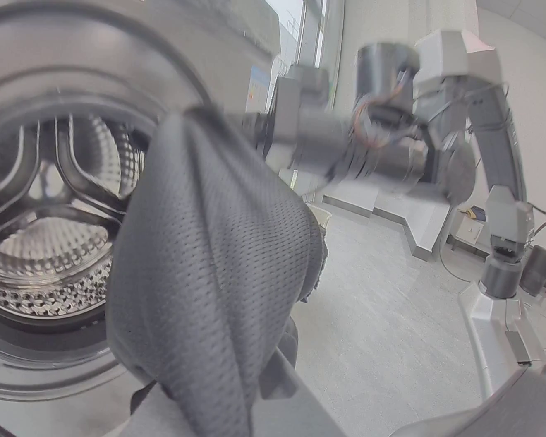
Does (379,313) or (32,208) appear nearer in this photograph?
(32,208)

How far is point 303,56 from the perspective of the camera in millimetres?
1620

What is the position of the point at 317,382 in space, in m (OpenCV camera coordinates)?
(0.157, 0.498, 0.584)

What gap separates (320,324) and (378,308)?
0.369 metres

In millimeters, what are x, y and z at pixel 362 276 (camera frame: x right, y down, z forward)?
(535, 343, 1263)

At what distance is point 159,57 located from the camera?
15.4 cm

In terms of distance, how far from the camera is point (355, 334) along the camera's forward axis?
2.661ft

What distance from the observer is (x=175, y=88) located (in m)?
0.188

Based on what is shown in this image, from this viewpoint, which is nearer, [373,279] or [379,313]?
[379,313]

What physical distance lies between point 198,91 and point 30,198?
0.392m

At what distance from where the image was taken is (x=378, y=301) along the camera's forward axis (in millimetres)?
1051

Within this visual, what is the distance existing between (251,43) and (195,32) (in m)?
0.106

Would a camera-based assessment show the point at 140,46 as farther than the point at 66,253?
No

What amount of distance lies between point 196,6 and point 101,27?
106 millimetres

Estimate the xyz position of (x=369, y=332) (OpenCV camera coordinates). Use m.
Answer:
(0.416, 0.468, 0.835)

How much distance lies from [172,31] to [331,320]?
3.258ft

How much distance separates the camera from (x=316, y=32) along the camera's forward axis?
1.590m

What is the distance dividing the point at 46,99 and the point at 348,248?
67.21 inches

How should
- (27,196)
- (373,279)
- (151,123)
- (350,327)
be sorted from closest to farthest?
(151,123), (27,196), (350,327), (373,279)

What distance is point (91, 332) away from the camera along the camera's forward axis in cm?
22.6

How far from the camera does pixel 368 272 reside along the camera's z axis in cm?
133.0

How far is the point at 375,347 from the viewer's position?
0.763 m

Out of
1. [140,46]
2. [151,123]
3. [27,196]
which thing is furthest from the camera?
[27,196]
